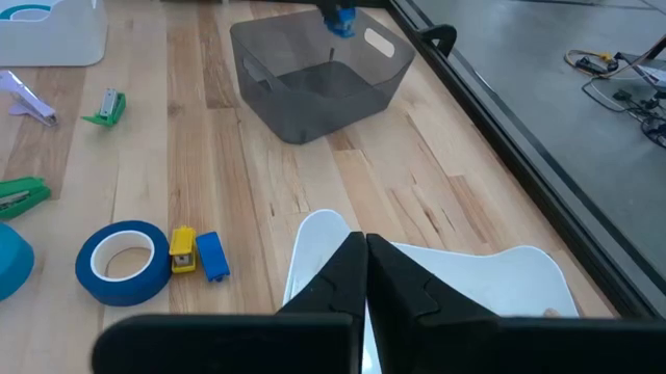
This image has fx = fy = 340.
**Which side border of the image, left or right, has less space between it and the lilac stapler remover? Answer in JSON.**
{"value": "left"}

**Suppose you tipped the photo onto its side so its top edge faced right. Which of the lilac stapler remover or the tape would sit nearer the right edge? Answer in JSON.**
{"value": "the lilac stapler remover"}

